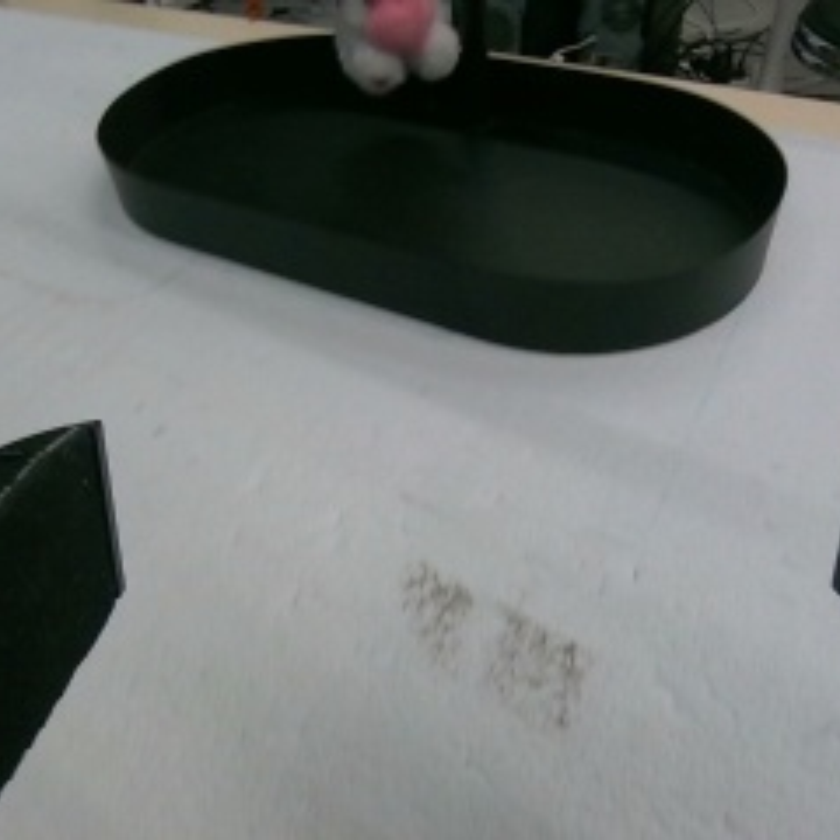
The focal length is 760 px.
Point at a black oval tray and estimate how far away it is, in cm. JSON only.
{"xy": [533, 201], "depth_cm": 32.1}
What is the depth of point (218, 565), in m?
0.206
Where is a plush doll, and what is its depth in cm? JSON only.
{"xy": [407, 43], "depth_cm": 30.6}
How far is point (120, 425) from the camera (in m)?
0.246
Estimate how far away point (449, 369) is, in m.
0.253
